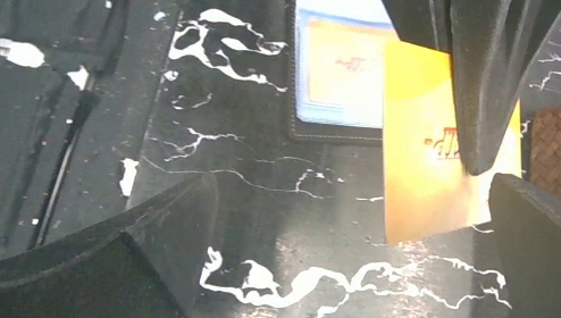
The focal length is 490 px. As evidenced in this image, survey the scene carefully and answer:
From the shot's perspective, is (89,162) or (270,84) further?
(270,84)

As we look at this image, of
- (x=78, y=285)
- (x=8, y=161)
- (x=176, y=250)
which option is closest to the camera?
(x=78, y=285)

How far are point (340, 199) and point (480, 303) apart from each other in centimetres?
11.9

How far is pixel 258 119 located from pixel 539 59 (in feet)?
0.756

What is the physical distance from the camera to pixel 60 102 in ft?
0.941

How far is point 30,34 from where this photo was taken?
0.288m

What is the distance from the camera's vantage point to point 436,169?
0.139 meters

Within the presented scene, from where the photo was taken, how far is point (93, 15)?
0.976 feet

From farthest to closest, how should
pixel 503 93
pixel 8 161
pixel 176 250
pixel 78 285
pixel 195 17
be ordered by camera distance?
pixel 195 17 > pixel 8 161 > pixel 503 93 > pixel 176 250 > pixel 78 285

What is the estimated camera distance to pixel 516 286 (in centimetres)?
12.0

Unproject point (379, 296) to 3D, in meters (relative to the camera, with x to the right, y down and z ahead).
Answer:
(0.062, 0.084, 0.303)

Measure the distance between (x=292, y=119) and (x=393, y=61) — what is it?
0.580 feet

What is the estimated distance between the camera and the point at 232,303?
0.937ft

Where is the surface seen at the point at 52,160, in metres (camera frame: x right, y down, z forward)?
(-0.118, 0.000, 0.282)

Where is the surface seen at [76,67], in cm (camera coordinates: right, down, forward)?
(-11.2, -5.2, 29.1)

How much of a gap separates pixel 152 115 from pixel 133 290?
0.202 m

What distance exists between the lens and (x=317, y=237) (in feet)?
0.986

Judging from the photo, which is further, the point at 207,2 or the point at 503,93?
the point at 207,2

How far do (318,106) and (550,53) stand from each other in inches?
8.18

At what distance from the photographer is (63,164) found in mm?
283

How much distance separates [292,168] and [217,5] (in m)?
0.112

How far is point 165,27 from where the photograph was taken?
0.303 metres

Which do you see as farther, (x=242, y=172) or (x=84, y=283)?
(x=242, y=172)
